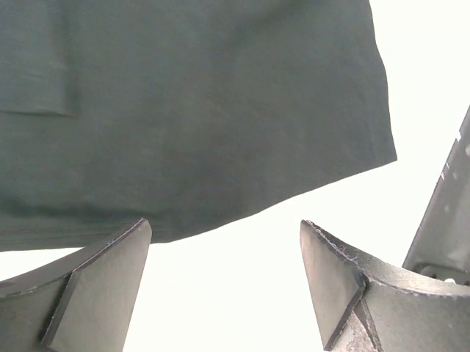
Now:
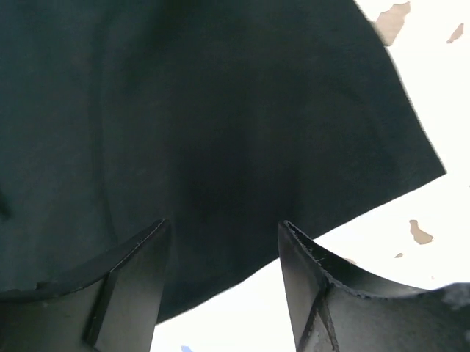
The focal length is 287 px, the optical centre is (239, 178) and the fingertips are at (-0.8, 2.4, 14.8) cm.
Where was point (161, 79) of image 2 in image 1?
[256, 46]
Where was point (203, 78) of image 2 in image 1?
[283, 56]
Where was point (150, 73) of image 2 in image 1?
[251, 39]
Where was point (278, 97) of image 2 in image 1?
[322, 84]
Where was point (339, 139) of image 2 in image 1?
[347, 123]
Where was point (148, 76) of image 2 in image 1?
[249, 40]
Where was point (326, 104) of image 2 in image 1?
[346, 99]
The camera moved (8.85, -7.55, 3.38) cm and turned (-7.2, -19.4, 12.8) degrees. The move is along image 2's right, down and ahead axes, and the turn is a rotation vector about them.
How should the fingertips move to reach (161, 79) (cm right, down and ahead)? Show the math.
Same point in image 1: (256, 46)
Lens distortion: small
Without the rotation = (256, 46) rotated by (7.2, 19.4, -12.8) degrees = (324, -24)
Disparity in x = 324 − 161 = 163 px
Pixels from centre = 324 − 239 = 85 px
Depth = (focal length × move right − pixels from centre × move ahead) / disparity = (287 × 8.85 − 85 × 3.38) / 163 = (2539.95 − 287.3) / 163 = 2252.65 / 163 = 13.8 cm
Right of the camera = (x − centre x) × depth / focal length = (161 − 239) × 13.8 / 287 = -3.8 cm
Down from the camera = (y − centre y) × depth / focal length = (79 − 178) × 13.8 / 287 = -4.8 cm
From the fingertips = (right, down, depth) − fingertips = (-3.8, -4.8, 13.8) − (-0.8, 2.4, 14.8) = (-3.0, -7.2, -1.0) cm
Would the fingertips close on that exact spot? no
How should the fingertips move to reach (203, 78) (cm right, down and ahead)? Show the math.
Same point in image 1: (283, 56)
Lens distortion: small
Without the rotation = (283, 56) rotated by (7.2, 19.4, -12.8) degrees = (359, -25)
Disparity in x = 359 − 203 = 156 px
Pixels from centre = 359 − 239 = 120 px
Depth = (focal length × move right − pixels from centre × move ahead) / disparity = (287 × 8.85 − 120 × 3.38) / 156 = (2539.95 − 405.6) / 156 = 2134.35 / 156 = 13.7 cm
Right of the camera = (x − centre x) × depth / focal length = (203 − 239) × 13.7 / 287 = -1.7 cm
Down from the camera = (y − centre y) × depth / focal length = (78 − 178) × 13.7 / 287 = -4.8 cm
From the fingertips = (right, down, depth) − fingertips = (-1.7, -4.8, 13.7) − (-0.8, 2.4, 14.8) = (-0.9, -7.2, -1.1) cm
Would the fingertips close on that exact spot? no
